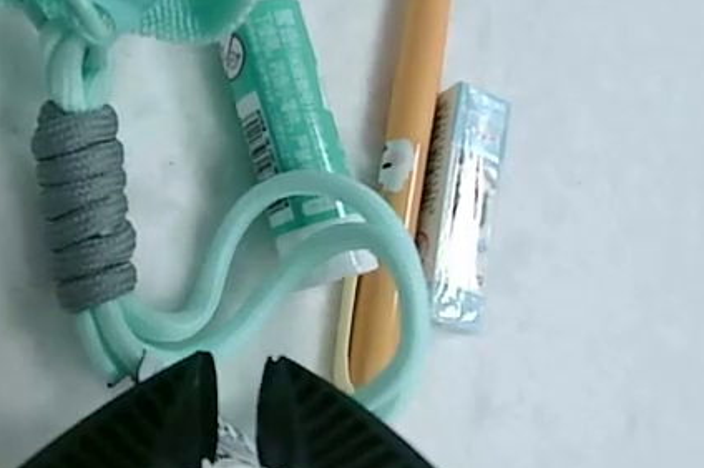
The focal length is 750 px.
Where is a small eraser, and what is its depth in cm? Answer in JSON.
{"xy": [460, 204], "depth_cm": 17.3}
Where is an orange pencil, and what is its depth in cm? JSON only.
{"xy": [410, 126], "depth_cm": 17.5}
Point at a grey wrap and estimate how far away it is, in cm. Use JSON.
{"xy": [82, 204], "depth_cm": 12.7}
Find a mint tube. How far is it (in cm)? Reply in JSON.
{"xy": [288, 95], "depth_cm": 14.9}
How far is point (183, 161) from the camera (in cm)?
15.9
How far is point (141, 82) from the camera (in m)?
0.158
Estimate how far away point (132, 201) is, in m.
0.153
